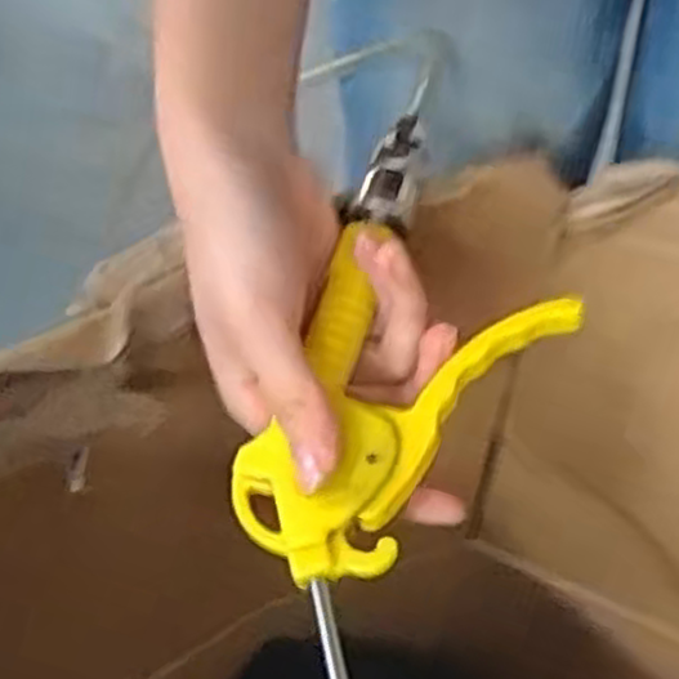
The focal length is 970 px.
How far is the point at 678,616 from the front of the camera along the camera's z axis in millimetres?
519

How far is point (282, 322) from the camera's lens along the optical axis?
0.982 ft

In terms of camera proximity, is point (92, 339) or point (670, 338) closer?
point (92, 339)

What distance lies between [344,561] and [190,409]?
0.158 metres

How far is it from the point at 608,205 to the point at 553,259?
0.114ft

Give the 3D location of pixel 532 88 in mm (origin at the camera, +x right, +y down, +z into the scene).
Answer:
(88, -110, 476)

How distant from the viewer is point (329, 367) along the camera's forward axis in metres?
0.317

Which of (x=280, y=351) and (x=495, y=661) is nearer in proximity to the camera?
(x=280, y=351)

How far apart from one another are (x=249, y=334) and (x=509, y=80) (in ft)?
0.767

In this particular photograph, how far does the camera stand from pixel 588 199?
0.411 metres

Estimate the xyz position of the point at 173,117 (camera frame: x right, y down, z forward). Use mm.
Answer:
(-54, -69, 329)

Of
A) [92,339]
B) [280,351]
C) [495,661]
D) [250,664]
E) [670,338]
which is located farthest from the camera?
[495,661]

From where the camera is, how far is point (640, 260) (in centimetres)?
42.9

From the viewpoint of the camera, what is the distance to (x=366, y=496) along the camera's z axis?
0.288 m

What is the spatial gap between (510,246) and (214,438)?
0.154 m

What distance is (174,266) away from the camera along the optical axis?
0.364 m

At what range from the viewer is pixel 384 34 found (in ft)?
1.543

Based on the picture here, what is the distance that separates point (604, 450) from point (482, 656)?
0.189 metres

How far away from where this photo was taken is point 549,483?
0.517m

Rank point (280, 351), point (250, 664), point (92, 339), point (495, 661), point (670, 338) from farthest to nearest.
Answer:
1. point (495, 661)
2. point (250, 664)
3. point (670, 338)
4. point (92, 339)
5. point (280, 351)

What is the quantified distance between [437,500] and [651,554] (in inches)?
9.92

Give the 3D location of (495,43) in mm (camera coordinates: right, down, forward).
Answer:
(69, -128, 470)

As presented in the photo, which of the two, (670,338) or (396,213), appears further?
(670,338)
